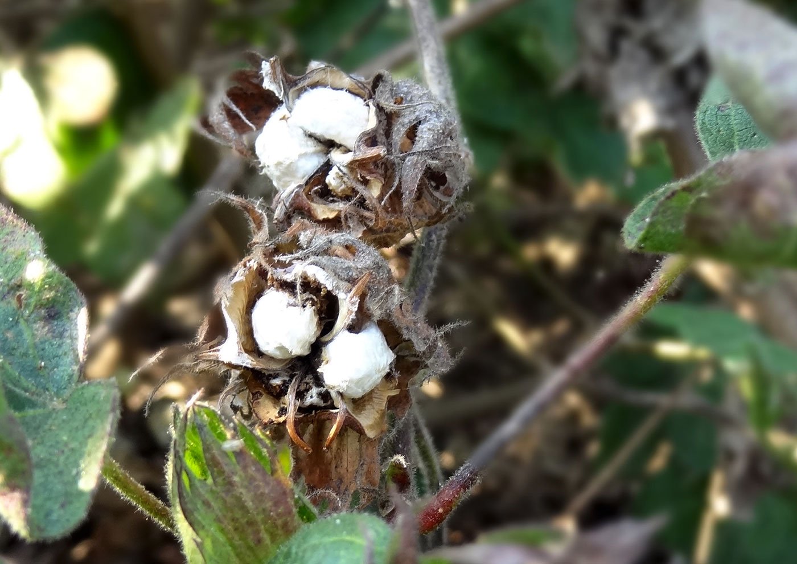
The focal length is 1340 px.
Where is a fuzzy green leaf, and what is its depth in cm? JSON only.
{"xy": [65, 458], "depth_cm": 20.4}
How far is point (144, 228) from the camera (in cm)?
40.7
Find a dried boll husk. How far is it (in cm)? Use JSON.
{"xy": [318, 334], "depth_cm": 21.5}
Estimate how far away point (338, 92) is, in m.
0.23
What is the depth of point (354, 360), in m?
0.21
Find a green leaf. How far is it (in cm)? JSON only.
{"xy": [125, 193], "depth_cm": 41.0}
